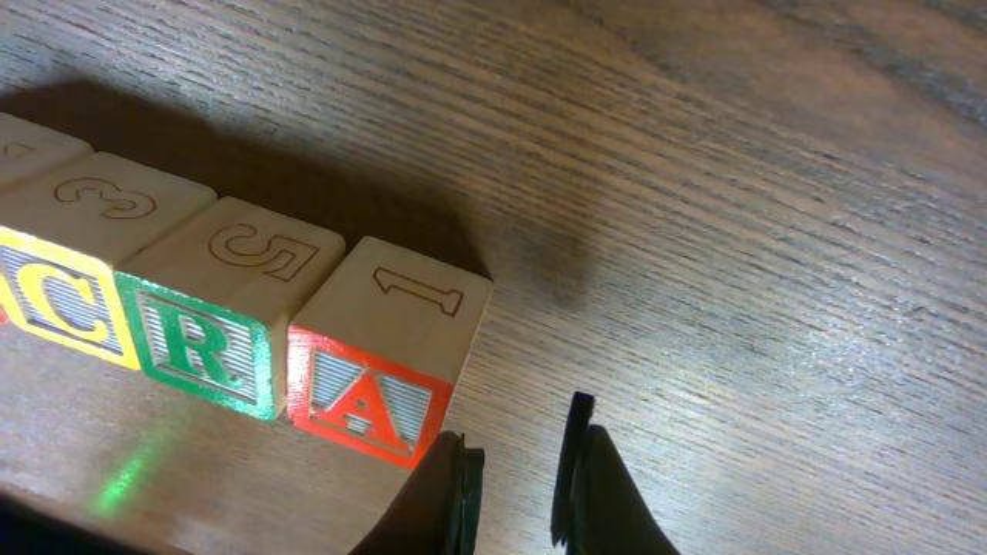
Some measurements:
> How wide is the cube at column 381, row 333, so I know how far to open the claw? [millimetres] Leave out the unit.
30
